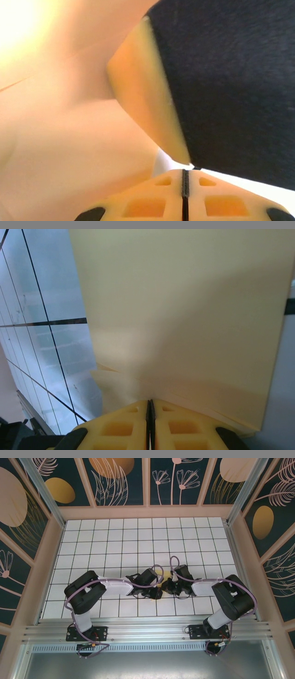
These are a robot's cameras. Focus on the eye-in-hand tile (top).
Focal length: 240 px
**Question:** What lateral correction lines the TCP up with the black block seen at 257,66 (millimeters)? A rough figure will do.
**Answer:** Right: 12 millimetres

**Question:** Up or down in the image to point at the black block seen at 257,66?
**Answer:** Up

